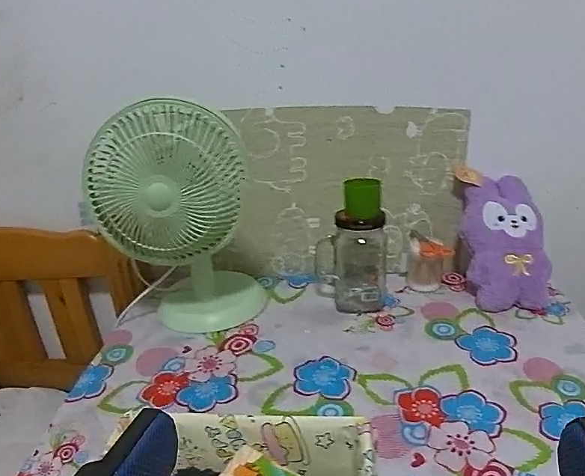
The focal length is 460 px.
distance camera the spot at pixel 352,181
Round it. 62 cm
Is it the case that the spot at pixel 96,370 lies farther from the camera than the spot at pixel 31,141? Return a boolean. False
What's the range from the camera to the small cup at pixel 423,268? Round it. 69 cm
Can you estimate how far the small cup at pixel 423,268 is from the spot at pixel 31,141? Round it. 72 cm
Depth estimate for the spot at pixel 350,242, please. Round it. 62 cm
How long would a straight line from the spot at pixel 571,400 to the spot at pixel 363,171 be? Round it. 46 cm
